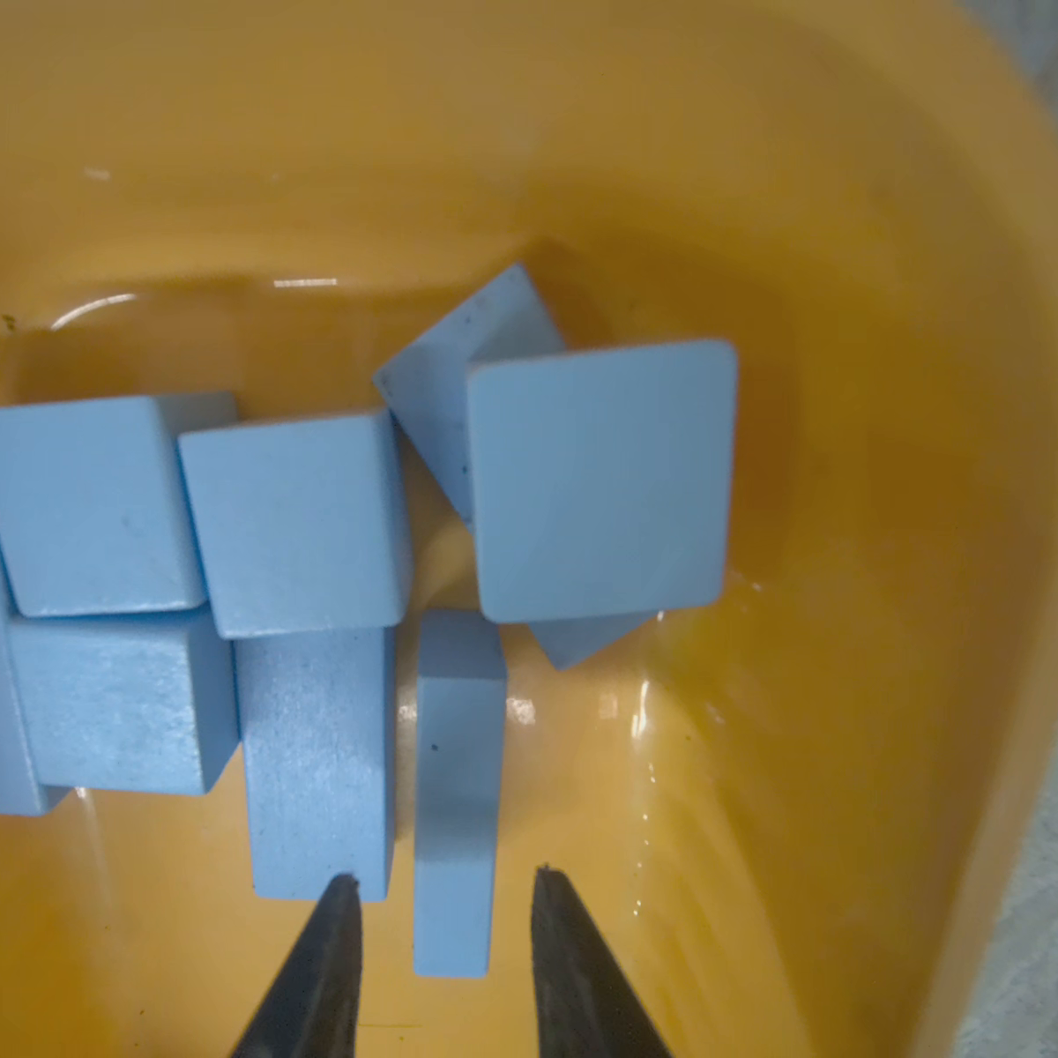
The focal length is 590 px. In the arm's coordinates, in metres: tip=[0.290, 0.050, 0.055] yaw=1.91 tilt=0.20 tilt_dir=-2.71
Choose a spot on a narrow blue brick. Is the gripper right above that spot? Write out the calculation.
Narrow blue brick: at (449, 798)
Going straight down, the gripper lands at: (454, 838)
Gap right in the image: about -0.001 m
Gap up in the image: about 0.009 m
Image right, in the arm's axes = (cos(yaw), sin(yaw)) = (cos(1.91), sin(1.91)) = (-0.333, 0.943)
Image up, in the arm's axes = (-sin(yaw), cos(yaw)) = (-0.943, -0.333)
Move = gap right * image right + gap up * image up = -0.001 * (-0.333, 0.943) + 0.009 * (-0.943, -0.333) = (-0.008, -0.004) m
New position = tip + move = (0.290, 0.050) + (-0.008, -0.004) = (0.282, 0.046) m
Distance to move = sqrt((-0.008)^2 + (-0.004)^2) = 0.009 m
Lined up (within 0.02 m)? 0.009 < 0.02, so yes
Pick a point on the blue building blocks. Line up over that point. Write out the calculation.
Blue building blocks: at (299, 523)
Going straight down, the gripper lands at: (454, 838)
Gap right in the image: about -0.024 m
Gap up in the image: about 0.055 m
Image right, in the arm's axes = (cos(yaw), sin(yaw)) = (cos(1.91), sin(1.91)) = (-0.333, 0.943)
Image up, in the arm's axes = (-sin(yaw), cos(yaw)) = (-0.943, -0.333)
Move = gap right * image right + gap up * image up = -0.024 * (-0.333, 0.943) + 0.055 * (-0.943, -0.333) = (-0.044, -0.041) m
New position = tip + move = (0.290, 0.050) + (-0.044, -0.041) = (0.246, 0.009) m
Distance to move = sqrt((-0.044)^2 + (-0.041)^2) = 0.060 m
Lined up before the move (within 0.02 m)? 0.060 >= 0.02, so no
